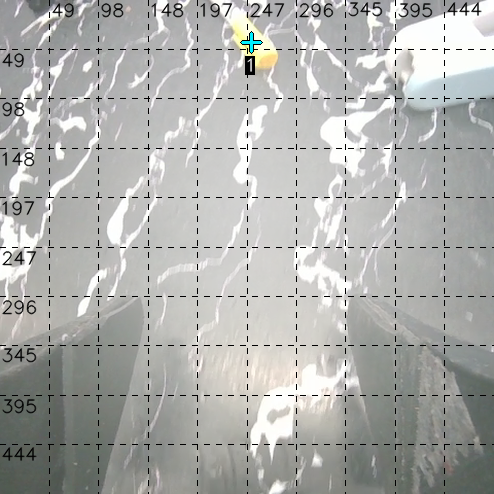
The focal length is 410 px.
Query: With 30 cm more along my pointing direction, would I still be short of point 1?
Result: No
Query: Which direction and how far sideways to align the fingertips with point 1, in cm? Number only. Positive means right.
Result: +1.0
